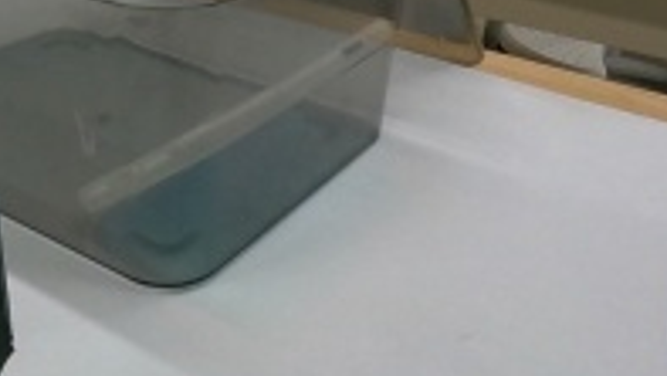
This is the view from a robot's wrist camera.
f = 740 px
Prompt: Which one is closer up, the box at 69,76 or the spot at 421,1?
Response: box at 69,76

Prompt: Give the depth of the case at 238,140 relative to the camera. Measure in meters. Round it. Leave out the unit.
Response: 0.24

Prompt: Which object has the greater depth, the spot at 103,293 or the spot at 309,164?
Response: spot at 309,164

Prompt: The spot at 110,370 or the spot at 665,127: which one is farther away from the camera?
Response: spot at 665,127

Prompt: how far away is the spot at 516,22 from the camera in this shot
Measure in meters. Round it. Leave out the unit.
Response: 1.48

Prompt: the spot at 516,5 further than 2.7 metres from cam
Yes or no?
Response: no

